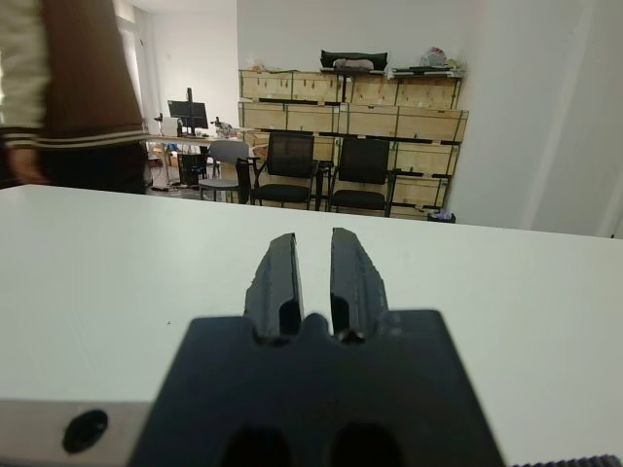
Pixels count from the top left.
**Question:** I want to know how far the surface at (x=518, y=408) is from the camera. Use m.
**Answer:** 0.196 meters.

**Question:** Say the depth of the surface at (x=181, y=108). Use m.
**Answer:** 3.788 meters.

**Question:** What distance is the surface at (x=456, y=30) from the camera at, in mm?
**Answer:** 2953 millimeters.

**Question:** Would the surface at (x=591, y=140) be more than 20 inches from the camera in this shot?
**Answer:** Yes.

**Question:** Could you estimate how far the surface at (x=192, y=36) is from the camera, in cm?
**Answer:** 377.3 centimeters.

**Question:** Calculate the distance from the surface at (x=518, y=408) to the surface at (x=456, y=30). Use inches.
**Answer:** 151.6 inches.

